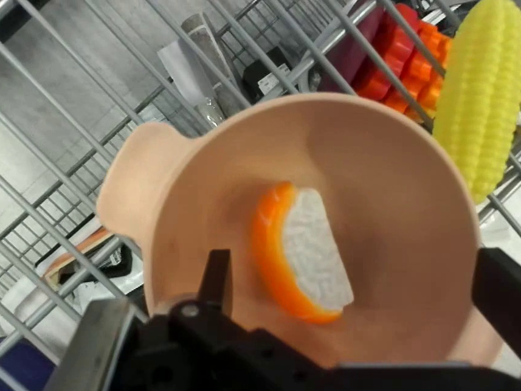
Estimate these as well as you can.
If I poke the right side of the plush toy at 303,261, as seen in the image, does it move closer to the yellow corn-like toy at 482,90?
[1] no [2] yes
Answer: [1] no
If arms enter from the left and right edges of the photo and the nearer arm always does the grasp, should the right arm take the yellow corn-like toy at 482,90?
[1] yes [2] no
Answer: [1] yes
